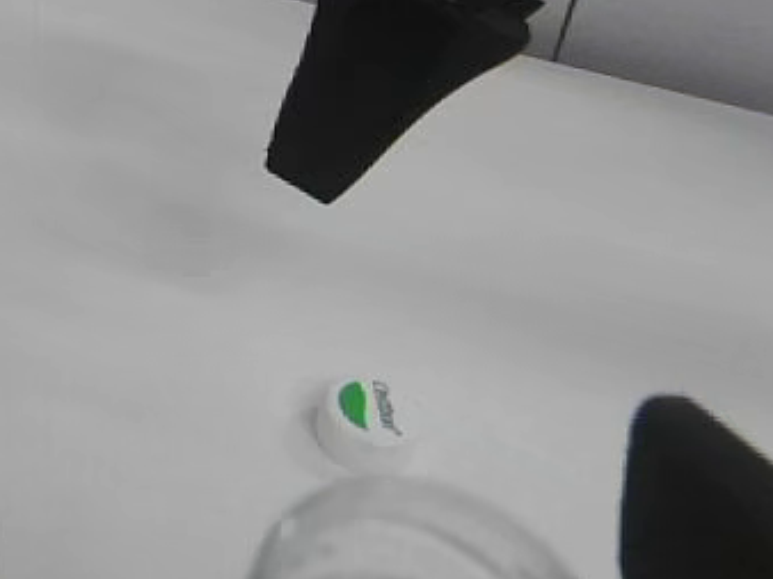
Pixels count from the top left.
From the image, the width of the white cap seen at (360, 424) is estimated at 0.028 m.
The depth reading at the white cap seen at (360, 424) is 0.348 m.
